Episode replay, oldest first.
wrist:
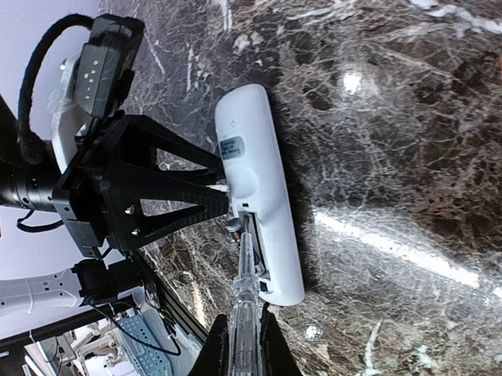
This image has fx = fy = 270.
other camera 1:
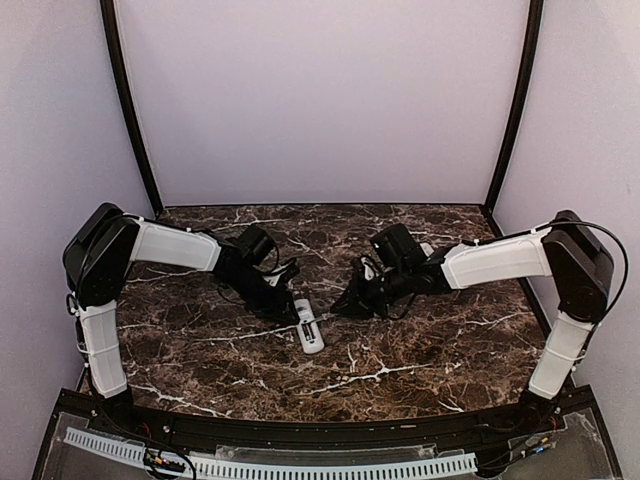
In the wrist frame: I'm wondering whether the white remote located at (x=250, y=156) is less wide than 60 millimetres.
Yes
